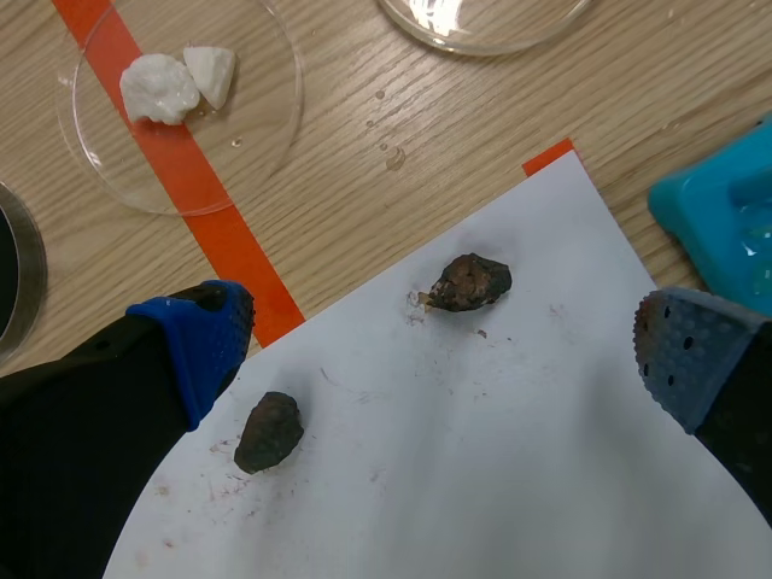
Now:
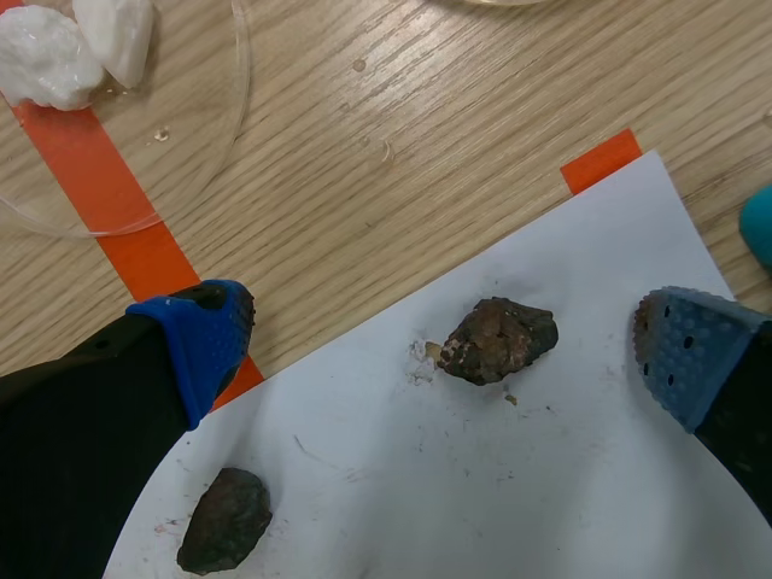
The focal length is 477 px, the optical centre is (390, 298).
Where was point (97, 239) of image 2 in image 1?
[183, 218]
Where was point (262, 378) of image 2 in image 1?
[302, 320]
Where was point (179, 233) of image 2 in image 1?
[246, 213]
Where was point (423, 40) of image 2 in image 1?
[425, 78]
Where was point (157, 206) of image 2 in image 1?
[230, 194]
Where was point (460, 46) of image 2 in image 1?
[450, 82]
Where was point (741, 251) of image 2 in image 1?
[650, 222]
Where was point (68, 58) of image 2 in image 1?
[178, 88]
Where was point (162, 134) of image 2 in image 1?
[236, 142]
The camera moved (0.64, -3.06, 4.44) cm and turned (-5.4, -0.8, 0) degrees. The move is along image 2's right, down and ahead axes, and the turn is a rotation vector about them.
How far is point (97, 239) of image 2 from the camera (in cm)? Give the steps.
In image 1: (183, 218)
Lens distortion: small
With the camera's turn undone = (183, 218) rotated by (5.4, 0.8, 0) degrees = (187, 172)
Shift in x = 187 - 97 = 90 px
Pixels from centre = 187 - 390 = -203 px
Depth = (focal length * move right - pixels from centre * move ahead) / shift = (477 * 0.64 - (-203) * 4.44) / 90 = (305.28 - (-901.32)) / 90 = 1206.6 / 90 = 13.4 cm
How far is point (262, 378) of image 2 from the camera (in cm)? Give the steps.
In image 1: (302, 320)
Lens distortion: small
With the camera's turn undone = (302, 320) rotated by (5.4, 0.8, 0) degrees = (309, 275)
Shift in y = 275 - 378 = -103 px
Pixels from centre = 275 - 298 = -23 px
Depth = (focal length * move down - pixels from centre * move ahead) / shift = (477 * (-3.06) - (-23) * 4.44) / (-103) = (-1459.62 - (-102.12)) / (-103) = -1357.5 / (-103) = 13.2 cm
